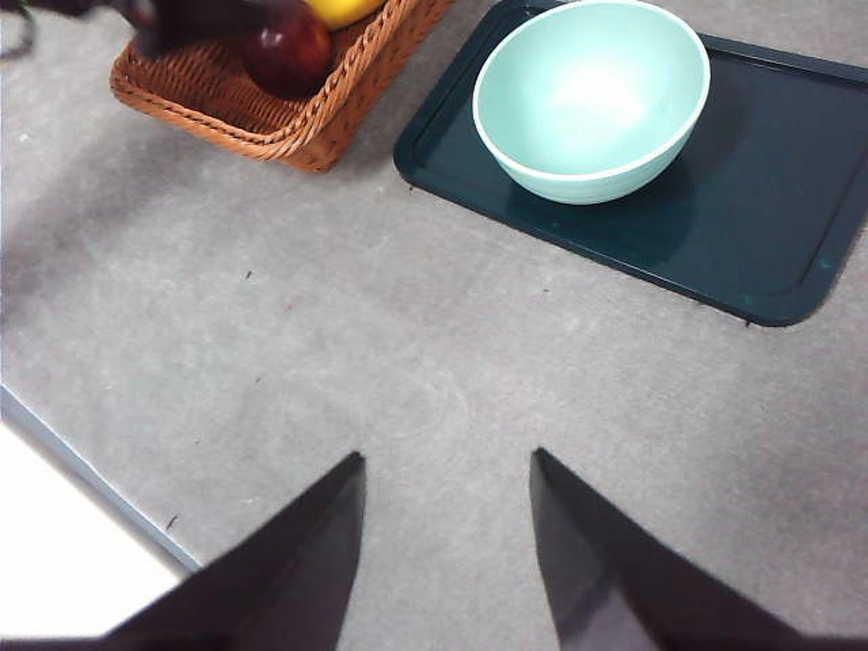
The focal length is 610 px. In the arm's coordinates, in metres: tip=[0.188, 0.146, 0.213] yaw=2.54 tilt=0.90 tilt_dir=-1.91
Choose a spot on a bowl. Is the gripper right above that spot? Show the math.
Bowl: pixel (590, 94)
Going straight down, the gripper lands at: (572, 572)
Offset right in the image ≈ 0.038 m
Offset up in the image ≈ 0.268 m
Image right, in the arm's axes = (cos(yaw), sin(yaw)) = (cos(2.54), sin(2.54)) = (-0.824, 0.566)
Image up, in the arm's axes = (-sin(yaw), cos(yaw)) = (-0.566, -0.824)
Move = offset right · image right + offset up · image up = 0.038 · (-0.824, 0.566) + 0.268 · (-0.566, -0.824) = (-0.183, -0.199) m
Target = tip + move = (0.188, 0.146) + (-0.183, -0.199) = (0.005, -0.053) m
Length of the move = √((-0.183)² + (-0.199)²) = 0.270 m
Lined up (within 0.02 m)? 0.270 ≥ 0.02, so no
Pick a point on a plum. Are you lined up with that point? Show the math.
Plum: pixel (288, 53)
Going straight down, the gripper lands at: (572, 572)
Offset right in the image ≈ -0.149 m
Offset up in the image ≈ 0.318 m
Image right, in the arm's axes = (cos(yaw), sin(yaw)) = (cos(2.54), sin(2.54)) = (-0.824, 0.566)
Image up, in the arm's axes = (-sin(yaw), cos(yaw)) = (-0.566, -0.824)
Move = offset right · image right + offset up · image up = -0.149 · (-0.824, 0.566) + 0.318 · (-0.566, -0.824) = (-0.057, -0.346) m
Target = tip + move = (0.188, 0.146) + (-0.057, -0.346) = (0.131, -0.200) m
Length of the move = √((-0.057)² + (-0.346)²) = 0.351 m
Lined up (within 0.02 m)? 0.351 ≥ 0.02, so no
